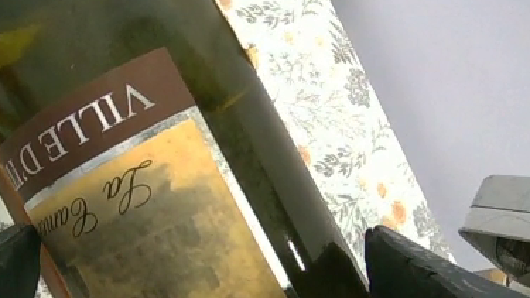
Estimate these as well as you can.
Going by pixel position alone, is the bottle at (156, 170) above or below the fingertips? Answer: Above
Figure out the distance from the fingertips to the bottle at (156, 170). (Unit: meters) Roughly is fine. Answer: Approximately 0.04 m
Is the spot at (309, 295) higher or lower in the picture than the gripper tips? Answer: Lower
